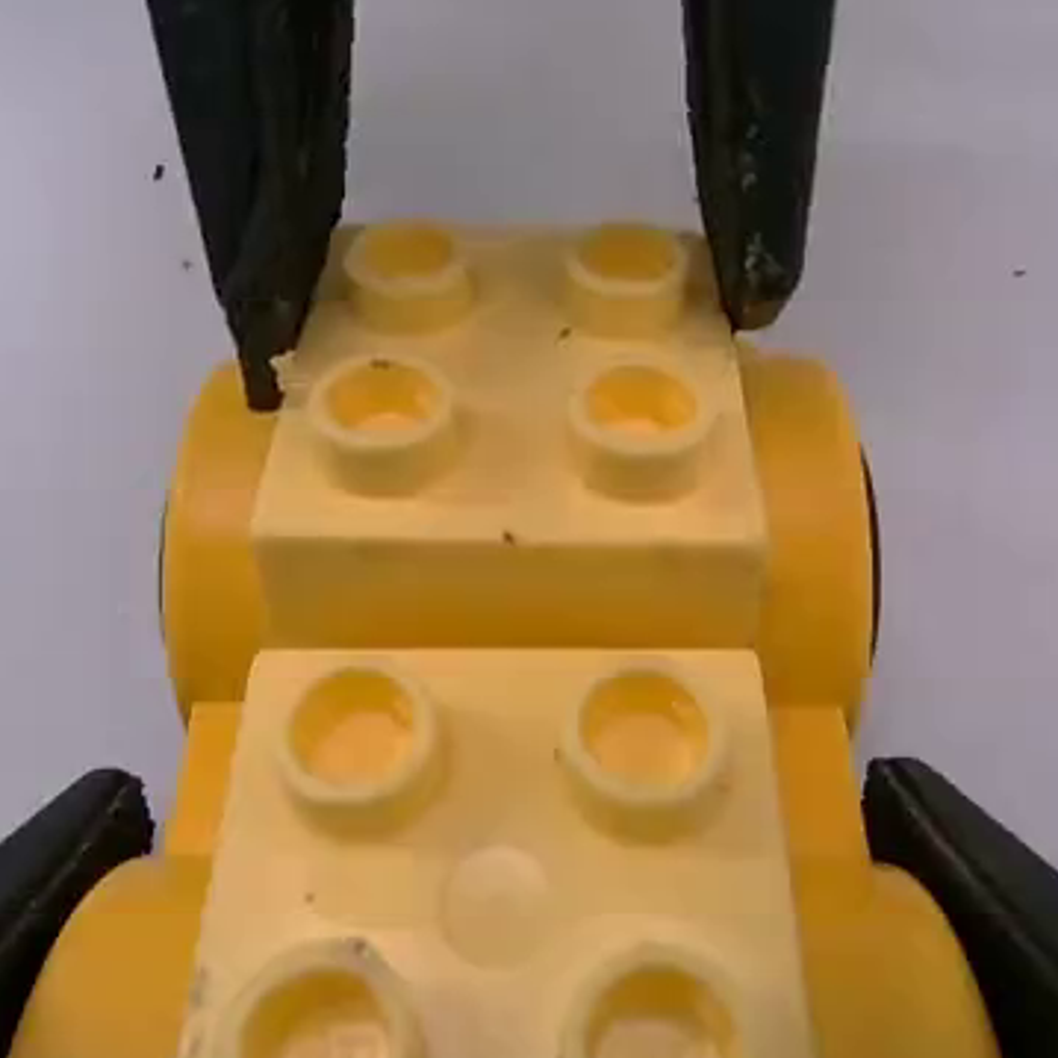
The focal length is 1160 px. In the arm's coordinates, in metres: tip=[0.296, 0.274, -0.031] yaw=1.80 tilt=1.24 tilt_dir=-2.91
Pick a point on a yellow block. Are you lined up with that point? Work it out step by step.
Yellow block: pixel (502, 864)
Spot straight below the gripper: (518, 832)
Error right in the picture ≈ 0.000 m
Error up in the picture ≈ -0.015 m
Picture right, in the arm's axes = (cos(yaw), sin(yaw)) = (cos(1.80), sin(1.80)) = (-0.227, 0.974)
Picture up, in the arm's axes = (-sin(yaw), cos(yaw)) = (-0.974, -0.227)
Move = error right × picture right + error up × picture up = 0.000 × (-0.227, 0.974) + (-0.015) × (-0.974, -0.227) = (0.015, 0.003) m
New position = tip + move = (0.296, 0.274) + (0.015, 0.003) = (0.311, 0.277) m
Distance to move = √(0.015² + 0.003²) = 0.015 m
Lined up (within 0.02 m)? 0.015 < 0.02, so yes
